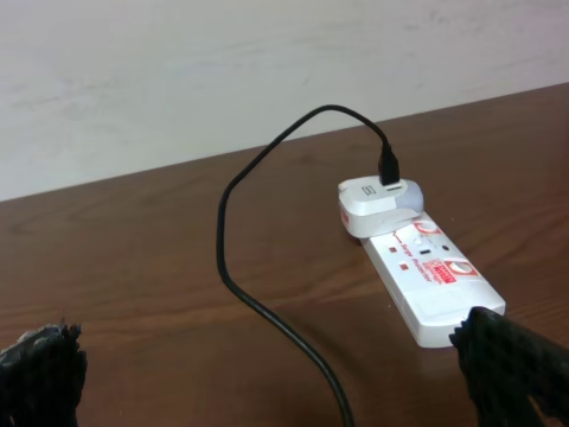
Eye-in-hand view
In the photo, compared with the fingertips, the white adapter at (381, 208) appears higher.
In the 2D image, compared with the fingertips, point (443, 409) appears lower.
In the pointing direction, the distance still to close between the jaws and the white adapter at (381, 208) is 22.5 cm.
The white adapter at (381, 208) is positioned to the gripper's right.
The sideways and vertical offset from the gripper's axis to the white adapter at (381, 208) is 10.3 cm right and 6.1 cm down.
